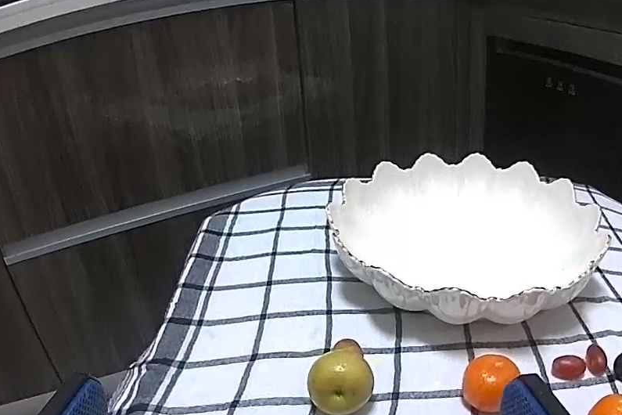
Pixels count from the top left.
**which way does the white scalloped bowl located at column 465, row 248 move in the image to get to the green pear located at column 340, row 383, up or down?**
down

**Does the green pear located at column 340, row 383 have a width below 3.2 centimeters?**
no

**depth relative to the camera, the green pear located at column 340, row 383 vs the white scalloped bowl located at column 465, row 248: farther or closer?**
closer

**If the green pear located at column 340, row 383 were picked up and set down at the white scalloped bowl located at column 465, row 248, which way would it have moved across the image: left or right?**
right

